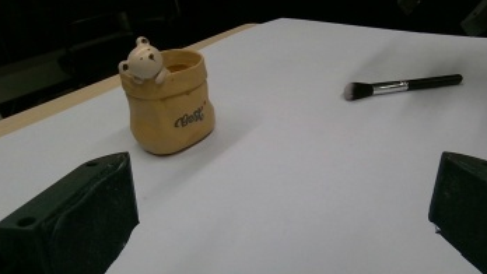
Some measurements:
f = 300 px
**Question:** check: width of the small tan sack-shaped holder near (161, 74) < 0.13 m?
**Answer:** yes

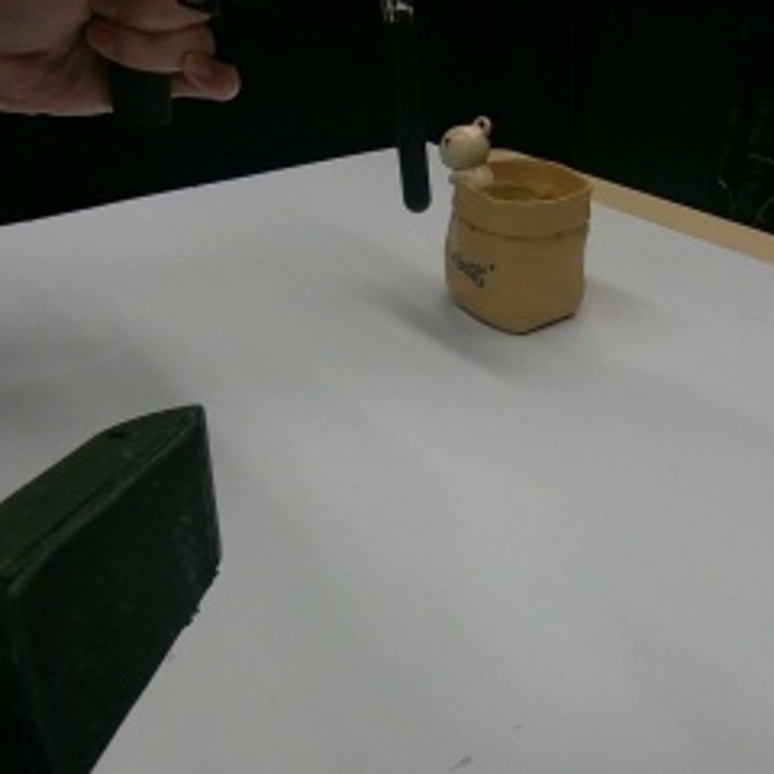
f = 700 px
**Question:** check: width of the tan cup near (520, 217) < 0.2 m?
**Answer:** yes

